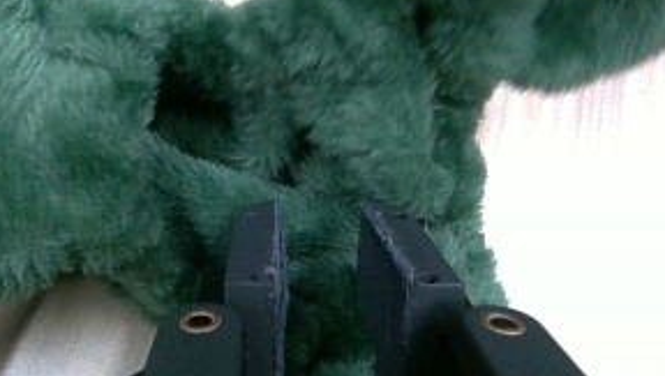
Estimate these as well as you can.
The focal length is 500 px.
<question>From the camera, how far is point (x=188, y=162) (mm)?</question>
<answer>~89mm.</answer>
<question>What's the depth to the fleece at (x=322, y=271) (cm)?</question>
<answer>~9.9cm.</answer>
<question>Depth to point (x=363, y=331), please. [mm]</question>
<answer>~98mm.</answer>
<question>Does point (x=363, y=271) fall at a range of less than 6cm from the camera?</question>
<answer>No.</answer>
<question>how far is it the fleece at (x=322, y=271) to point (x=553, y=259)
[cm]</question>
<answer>~8.0cm.</answer>
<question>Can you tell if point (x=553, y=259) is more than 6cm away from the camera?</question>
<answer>Yes.</answer>
